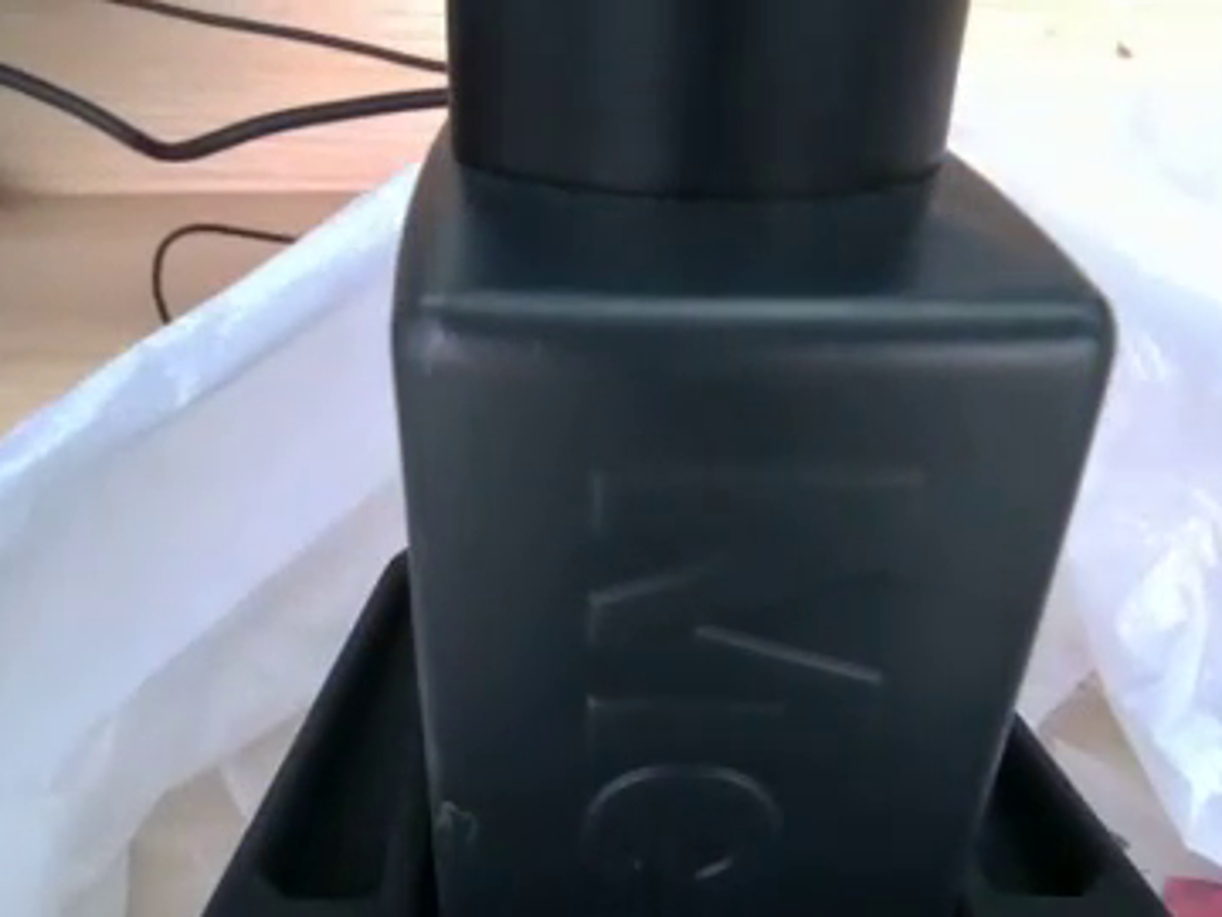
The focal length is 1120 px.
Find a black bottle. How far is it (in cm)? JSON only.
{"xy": [751, 341], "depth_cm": 5.3}
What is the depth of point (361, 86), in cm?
41.2
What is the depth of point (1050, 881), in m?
0.087
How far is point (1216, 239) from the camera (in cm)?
14.9
